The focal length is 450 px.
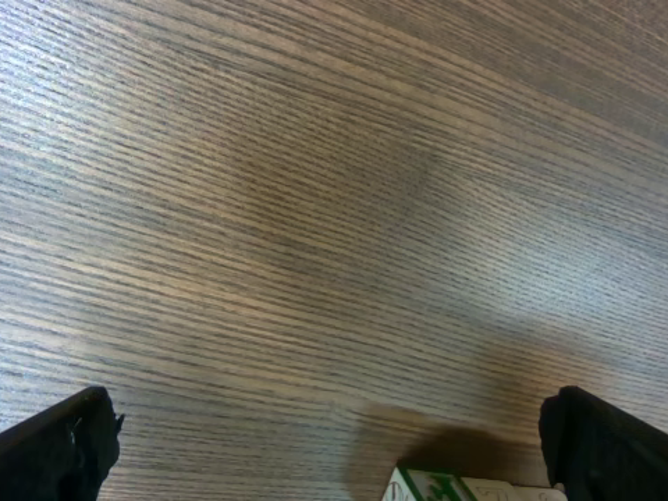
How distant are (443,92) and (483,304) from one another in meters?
0.078

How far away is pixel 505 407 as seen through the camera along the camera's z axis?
186 mm

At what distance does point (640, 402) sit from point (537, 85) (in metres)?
0.159

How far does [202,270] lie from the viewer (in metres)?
0.138

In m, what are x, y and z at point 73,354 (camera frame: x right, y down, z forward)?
(-0.077, 0.031, 0.133)

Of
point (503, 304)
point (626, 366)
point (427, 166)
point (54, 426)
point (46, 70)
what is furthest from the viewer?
point (626, 366)

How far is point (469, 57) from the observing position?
0.478ft

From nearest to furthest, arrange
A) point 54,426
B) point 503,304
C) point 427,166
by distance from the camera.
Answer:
point 54,426
point 427,166
point 503,304

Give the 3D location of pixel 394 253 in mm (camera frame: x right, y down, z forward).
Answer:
(21, 1, 155)

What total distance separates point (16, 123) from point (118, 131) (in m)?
0.024

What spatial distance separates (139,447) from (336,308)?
7.8 cm

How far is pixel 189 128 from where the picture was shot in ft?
0.419

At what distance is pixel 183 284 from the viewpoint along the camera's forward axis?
0.137 metres

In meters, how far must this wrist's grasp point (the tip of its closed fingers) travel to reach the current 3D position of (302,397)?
0.066

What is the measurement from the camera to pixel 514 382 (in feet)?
0.604

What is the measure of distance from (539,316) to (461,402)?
0.153ft

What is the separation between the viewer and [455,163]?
153 millimetres

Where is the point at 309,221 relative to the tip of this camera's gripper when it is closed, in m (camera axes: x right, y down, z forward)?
(-0.007, -0.043, 0.049)

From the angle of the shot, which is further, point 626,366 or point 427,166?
point 626,366

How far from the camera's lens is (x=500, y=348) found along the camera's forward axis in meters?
0.178

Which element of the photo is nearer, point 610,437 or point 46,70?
point 610,437

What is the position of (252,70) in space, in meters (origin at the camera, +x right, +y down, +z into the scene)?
(-0.023, -0.051, 0.129)

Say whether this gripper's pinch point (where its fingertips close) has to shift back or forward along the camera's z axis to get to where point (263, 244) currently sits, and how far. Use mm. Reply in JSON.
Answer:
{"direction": "forward", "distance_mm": 46}

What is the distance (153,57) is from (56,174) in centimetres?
4.1

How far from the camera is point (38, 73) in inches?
4.51

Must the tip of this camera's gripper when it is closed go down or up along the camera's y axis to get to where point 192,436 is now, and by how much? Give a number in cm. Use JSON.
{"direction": "down", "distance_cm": 2.8}

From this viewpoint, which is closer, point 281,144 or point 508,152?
point 281,144
